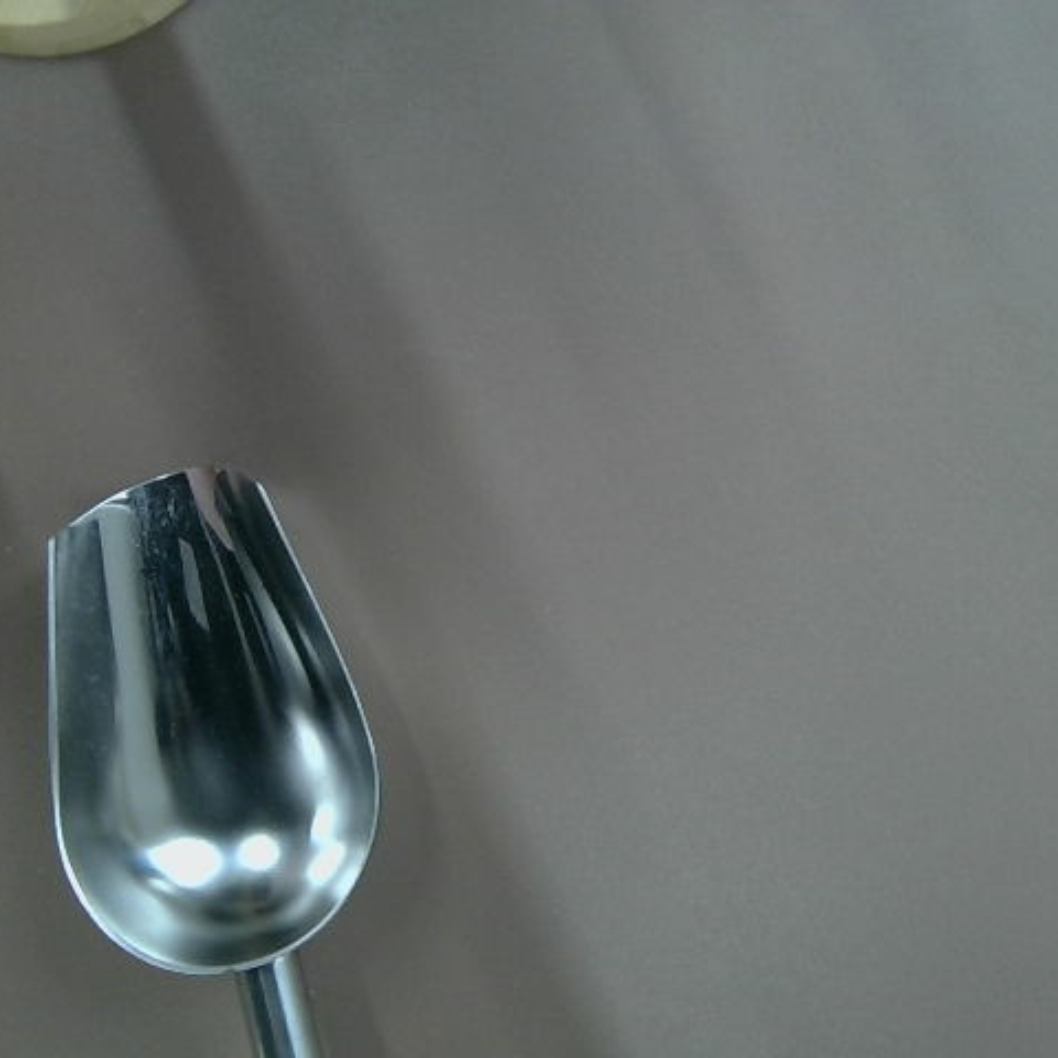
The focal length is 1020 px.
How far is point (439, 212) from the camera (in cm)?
31.6
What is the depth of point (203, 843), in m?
0.304
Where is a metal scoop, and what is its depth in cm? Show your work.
Location: (217, 728)
Endpoints: (213, 470), (213, 973)
Size in the image = 973 - 470 = 503 px
Physical size ~ 14.5 cm
Distance = focal length * physical size / size in the image = 1020 * 14.5 / 503 = 29.4 cm
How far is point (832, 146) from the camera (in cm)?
30.8
